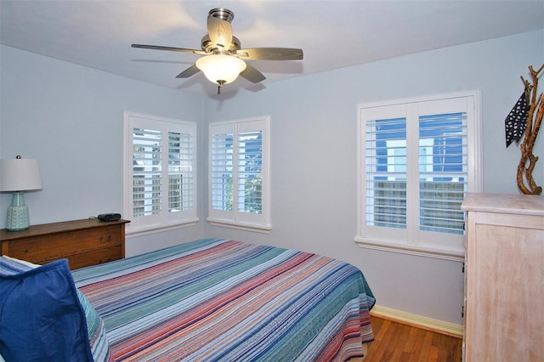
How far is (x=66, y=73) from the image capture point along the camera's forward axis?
2.90 m

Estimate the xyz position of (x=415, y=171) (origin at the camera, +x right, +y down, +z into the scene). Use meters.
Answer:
(1.33, -0.09, 2.71)

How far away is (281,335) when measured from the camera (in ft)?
4.29

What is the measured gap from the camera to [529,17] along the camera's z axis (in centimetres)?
207

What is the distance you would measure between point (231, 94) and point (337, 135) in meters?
1.65

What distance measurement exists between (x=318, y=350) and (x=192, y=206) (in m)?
3.07

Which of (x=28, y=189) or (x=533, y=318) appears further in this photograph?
(x=28, y=189)

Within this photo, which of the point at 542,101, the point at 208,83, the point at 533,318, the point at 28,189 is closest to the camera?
the point at 533,318

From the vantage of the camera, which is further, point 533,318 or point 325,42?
point 325,42

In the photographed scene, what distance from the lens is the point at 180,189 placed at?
396cm

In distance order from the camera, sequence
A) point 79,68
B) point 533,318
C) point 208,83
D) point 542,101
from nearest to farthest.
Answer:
1. point 533,318
2. point 542,101
3. point 79,68
4. point 208,83

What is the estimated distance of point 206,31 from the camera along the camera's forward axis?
229 centimetres

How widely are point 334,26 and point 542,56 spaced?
1.63m

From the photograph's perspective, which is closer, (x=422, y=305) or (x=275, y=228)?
(x=422, y=305)

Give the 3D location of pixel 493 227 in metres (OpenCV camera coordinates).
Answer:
(1.02, 0.21, 1.35)

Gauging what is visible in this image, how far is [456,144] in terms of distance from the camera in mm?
2520

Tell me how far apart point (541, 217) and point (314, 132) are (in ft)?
7.45

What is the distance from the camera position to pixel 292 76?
11.0ft

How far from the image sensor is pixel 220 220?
407cm

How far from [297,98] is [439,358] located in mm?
2795

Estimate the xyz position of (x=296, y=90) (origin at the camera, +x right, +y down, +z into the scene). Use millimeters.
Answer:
(285, -1064, 3432)

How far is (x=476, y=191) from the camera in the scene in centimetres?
246

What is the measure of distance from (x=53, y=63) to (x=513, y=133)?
4097 millimetres
